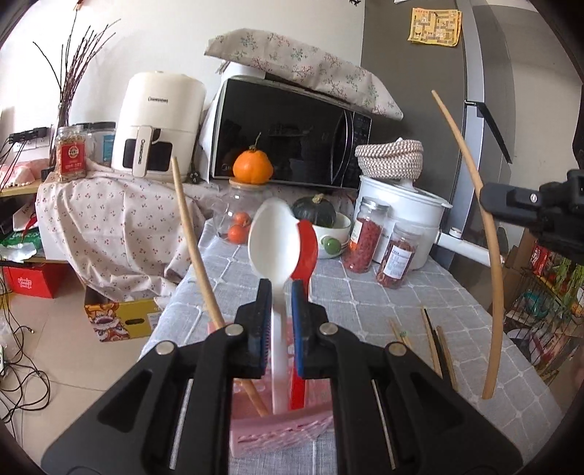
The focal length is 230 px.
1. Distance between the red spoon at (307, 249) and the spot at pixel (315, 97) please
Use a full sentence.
The estimated distance from the spot at pixel (315, 97) to the red spoon at (307, 249) is 51.3 cm.
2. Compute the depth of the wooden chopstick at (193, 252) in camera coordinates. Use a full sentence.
The camera is separated from the wooden chopstick at (193, 252) by 12.9 cm.
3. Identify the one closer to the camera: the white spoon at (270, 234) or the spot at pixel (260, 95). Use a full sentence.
For the white spoon at (270, 234) versus the spot at pixel (260, 95), closer to the camera is the white spoon at (270, 234).
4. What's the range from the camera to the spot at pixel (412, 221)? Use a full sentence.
The image puts the spot at pixel (412, 221) at a depth of 40.0 cm.
